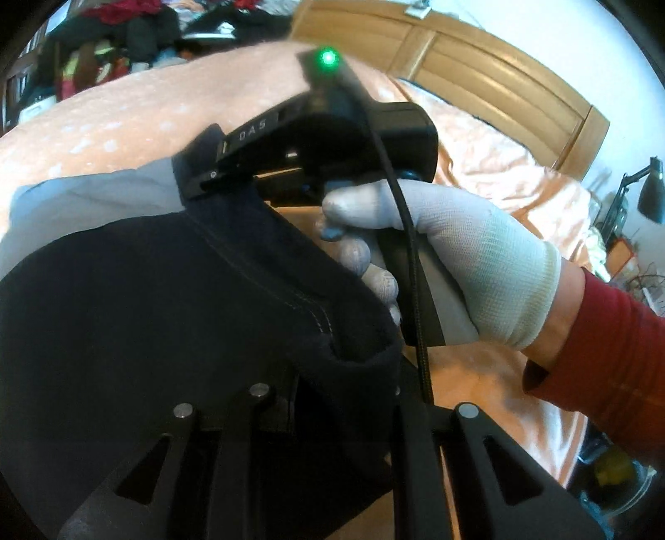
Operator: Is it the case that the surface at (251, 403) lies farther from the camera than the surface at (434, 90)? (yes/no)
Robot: no
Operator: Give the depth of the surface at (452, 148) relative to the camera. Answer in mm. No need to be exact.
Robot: 477 mm
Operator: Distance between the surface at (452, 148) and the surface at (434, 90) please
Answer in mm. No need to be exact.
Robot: 468 mm
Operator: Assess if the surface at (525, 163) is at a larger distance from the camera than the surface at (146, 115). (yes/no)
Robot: yes
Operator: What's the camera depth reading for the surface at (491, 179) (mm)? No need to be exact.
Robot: 449 mm
